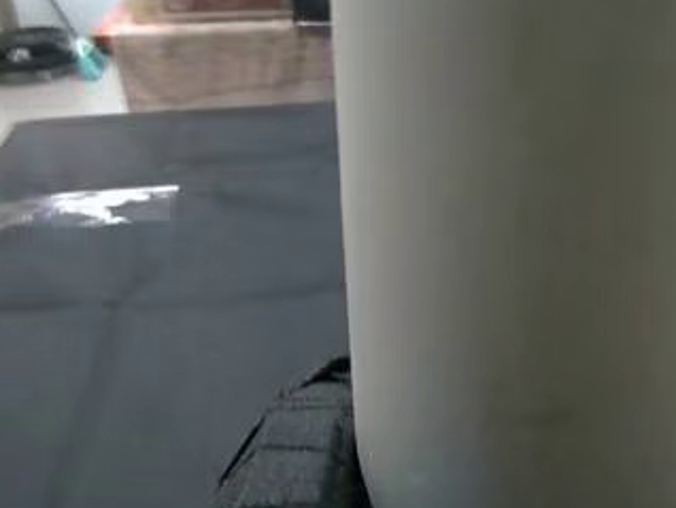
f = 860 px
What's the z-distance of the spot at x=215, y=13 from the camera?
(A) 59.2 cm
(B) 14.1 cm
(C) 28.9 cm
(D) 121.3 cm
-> D
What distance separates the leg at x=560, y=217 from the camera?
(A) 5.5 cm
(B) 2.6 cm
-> A
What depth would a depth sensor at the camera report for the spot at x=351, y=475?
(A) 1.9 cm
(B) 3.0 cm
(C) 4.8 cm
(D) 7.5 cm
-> D
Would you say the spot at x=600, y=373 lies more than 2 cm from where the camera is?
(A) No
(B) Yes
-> B
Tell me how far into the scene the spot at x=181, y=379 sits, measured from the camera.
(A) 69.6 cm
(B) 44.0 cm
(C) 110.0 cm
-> B
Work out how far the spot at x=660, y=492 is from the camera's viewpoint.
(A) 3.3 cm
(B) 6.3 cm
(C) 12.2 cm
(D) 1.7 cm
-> B
